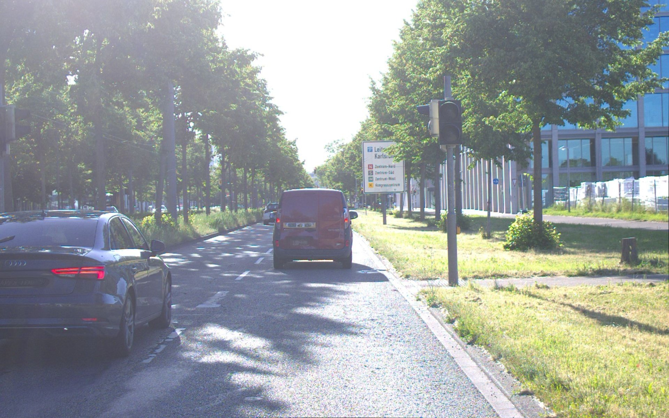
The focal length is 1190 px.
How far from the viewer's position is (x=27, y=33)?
22.8 metres

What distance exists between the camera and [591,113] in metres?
31.0

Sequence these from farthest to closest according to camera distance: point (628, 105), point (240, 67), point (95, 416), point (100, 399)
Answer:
point (240, 67) > point (628, 105) > point (100, 399) > point (95, 416)

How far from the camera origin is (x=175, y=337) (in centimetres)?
1371

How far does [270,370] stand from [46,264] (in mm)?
2266

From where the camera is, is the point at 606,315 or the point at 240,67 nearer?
the point at 606,315

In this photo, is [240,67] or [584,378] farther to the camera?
[240,67]

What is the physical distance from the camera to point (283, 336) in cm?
1369

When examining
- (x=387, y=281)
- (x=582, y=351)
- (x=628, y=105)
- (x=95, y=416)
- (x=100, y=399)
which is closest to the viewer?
(x=95, y=416)

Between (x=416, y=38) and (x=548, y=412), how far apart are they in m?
54.9

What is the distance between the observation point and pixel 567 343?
11734 millimetres

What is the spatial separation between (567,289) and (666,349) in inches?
321

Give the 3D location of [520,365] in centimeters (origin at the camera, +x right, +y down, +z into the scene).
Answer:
(159, 135, 1009)

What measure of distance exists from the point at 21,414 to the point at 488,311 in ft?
24.2

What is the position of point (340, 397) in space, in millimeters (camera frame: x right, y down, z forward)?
(67, 1509, 9428)

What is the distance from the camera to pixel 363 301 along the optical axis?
18667 millimetres

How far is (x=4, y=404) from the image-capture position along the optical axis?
911 cm

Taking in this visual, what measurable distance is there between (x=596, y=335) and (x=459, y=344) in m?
1.43

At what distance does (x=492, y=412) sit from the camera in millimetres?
8729

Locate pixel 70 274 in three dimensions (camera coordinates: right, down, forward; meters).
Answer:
(-2.19, 0.58, 9.99)

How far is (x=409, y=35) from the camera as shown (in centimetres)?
6235

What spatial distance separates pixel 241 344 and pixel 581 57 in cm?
2042

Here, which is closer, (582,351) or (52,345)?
(52,345)
